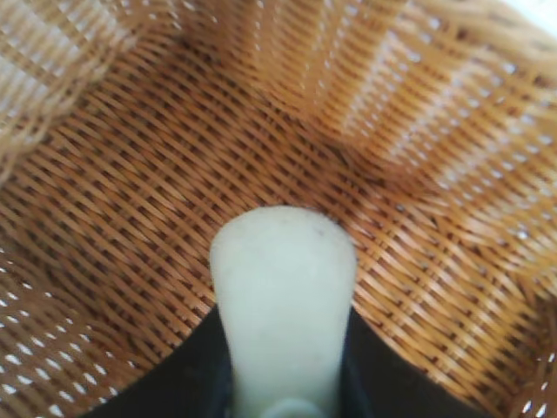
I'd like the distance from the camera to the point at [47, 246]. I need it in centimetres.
16.4

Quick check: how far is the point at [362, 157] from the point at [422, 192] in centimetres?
2.6

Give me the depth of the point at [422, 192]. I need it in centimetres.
16.6

